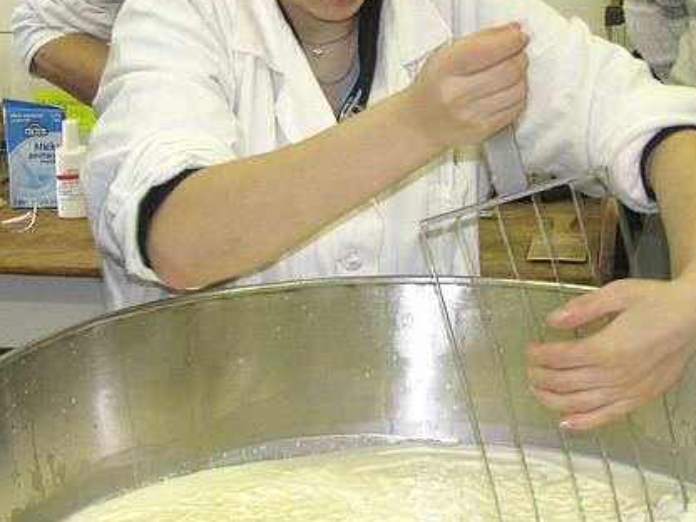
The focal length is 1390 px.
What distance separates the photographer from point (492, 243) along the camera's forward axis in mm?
2353

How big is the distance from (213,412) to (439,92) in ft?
1.35

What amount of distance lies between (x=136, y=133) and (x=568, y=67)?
0.43 m

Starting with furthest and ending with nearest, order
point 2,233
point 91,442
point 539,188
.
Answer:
point 2,233 > point 91,442 > point 539,188

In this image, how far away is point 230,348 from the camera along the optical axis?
4.04ft

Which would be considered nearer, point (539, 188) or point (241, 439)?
point (539, 188)

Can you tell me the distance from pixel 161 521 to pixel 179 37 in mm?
444

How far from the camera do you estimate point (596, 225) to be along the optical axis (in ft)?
8.10

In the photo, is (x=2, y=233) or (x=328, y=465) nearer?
(x=328, y=465)

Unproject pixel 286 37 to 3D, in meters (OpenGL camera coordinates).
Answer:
(-0.06, 0.22, -1.37)

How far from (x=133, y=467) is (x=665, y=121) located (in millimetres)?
566

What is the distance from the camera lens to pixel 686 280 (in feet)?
3.46

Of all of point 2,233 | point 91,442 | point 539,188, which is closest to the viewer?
point 539,188

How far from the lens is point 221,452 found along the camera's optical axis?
1300mm

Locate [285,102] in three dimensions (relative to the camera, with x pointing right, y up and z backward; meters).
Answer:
(-0.06, 0.16, -1.38)

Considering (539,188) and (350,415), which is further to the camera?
(350,415)

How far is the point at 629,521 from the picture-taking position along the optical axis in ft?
3.87

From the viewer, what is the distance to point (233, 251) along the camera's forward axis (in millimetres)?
1124

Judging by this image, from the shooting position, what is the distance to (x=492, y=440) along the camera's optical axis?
135 cm

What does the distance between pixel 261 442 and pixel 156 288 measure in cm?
25

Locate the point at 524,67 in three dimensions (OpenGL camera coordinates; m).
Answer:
(0.13, 0.14, -1.03)

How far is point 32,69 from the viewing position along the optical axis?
84.9 inches

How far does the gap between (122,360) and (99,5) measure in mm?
1039
